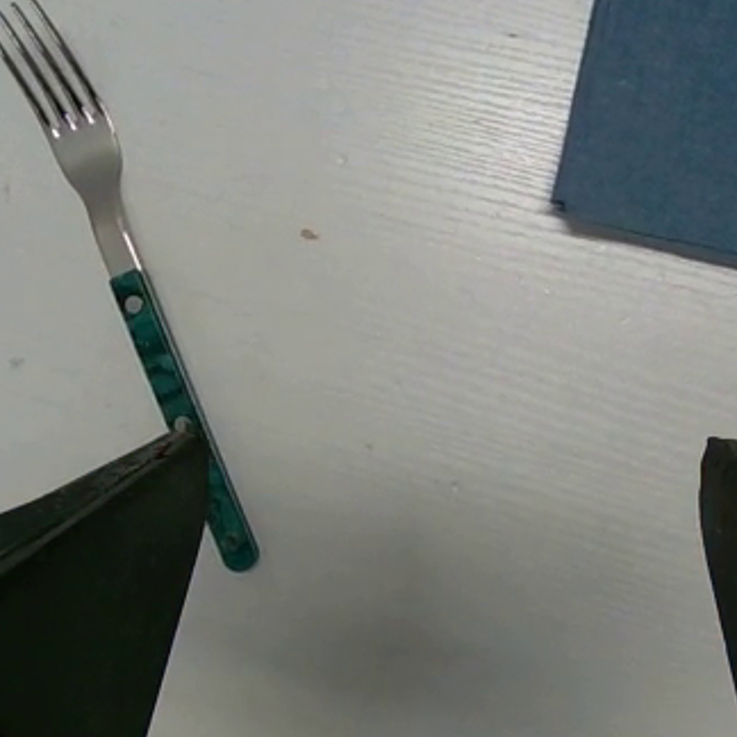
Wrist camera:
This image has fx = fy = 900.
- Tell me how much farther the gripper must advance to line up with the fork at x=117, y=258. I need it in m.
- 0.154 m
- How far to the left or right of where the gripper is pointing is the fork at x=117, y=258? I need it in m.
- 0.130 m to the left
